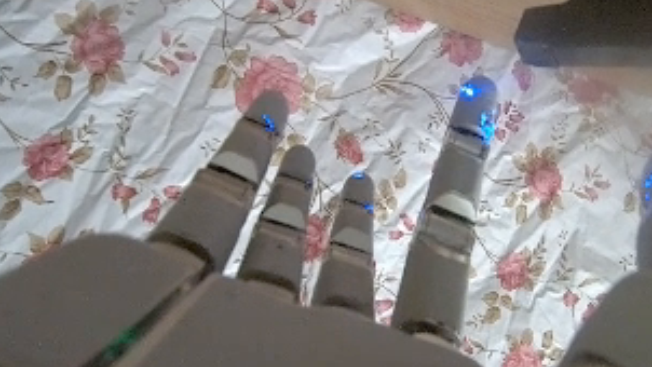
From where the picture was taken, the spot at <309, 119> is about 62.0 cm away.
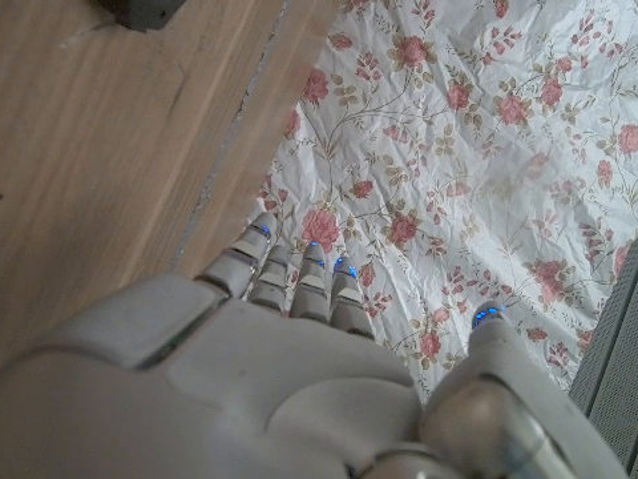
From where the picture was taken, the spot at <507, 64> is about 57.8 cm away.
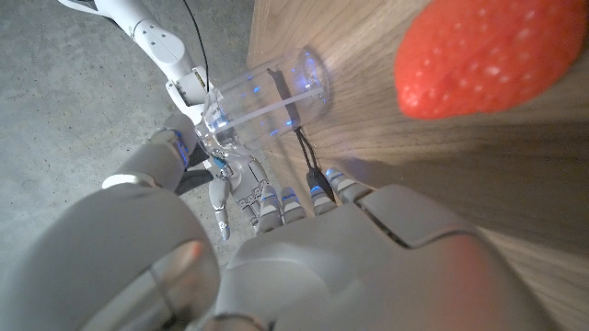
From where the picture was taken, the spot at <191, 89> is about 40.2 cm away.
